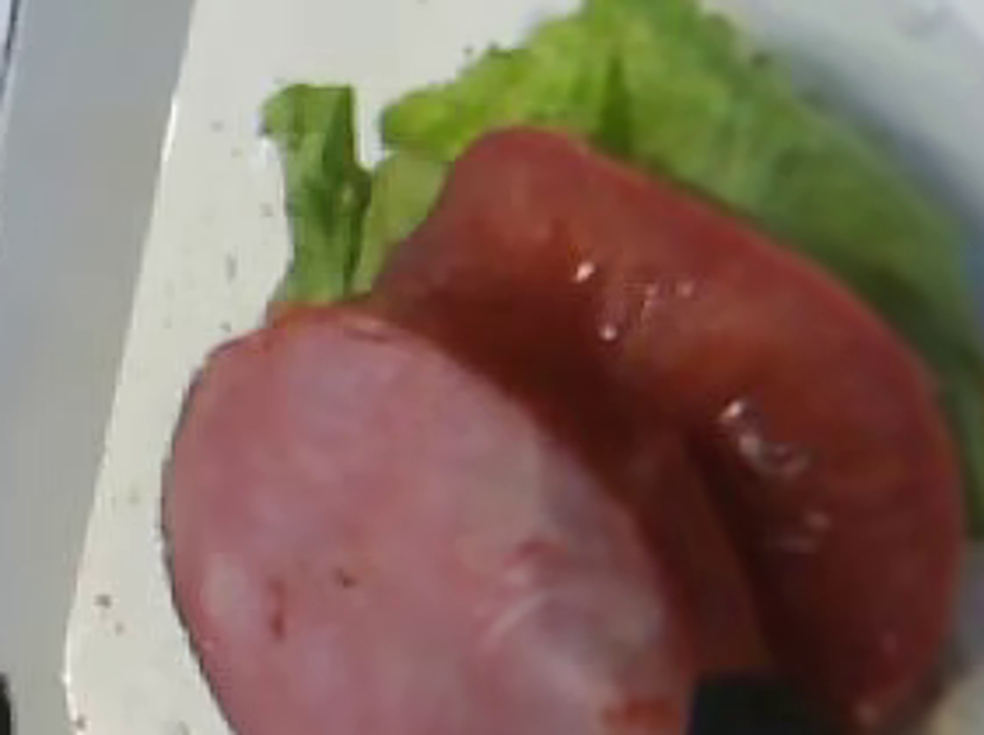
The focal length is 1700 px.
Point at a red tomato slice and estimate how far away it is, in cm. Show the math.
Location: (558, 264)
Opposite edges: (460, 158), (954, 609)
Apparent span = sqrt((954 - 460)^2 + (609 - 158)^2) = 669 px
Physical span: about 5.6 cm
Distance from the camera = focal length * physical span / apparent span = 1700 * 5.6 / 669 = 14.2 cm
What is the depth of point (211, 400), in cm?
16.6
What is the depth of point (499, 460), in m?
0.14
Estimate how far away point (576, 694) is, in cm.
14.2
